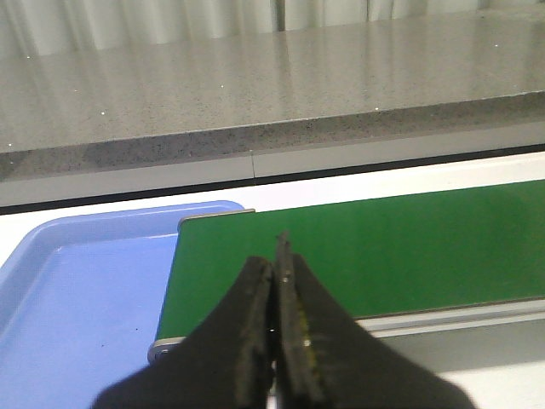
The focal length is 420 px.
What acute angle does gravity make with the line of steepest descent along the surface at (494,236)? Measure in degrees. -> 88
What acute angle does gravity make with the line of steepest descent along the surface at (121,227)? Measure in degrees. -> 11
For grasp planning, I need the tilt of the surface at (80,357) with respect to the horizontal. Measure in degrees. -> 2
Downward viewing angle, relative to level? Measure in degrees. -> 34
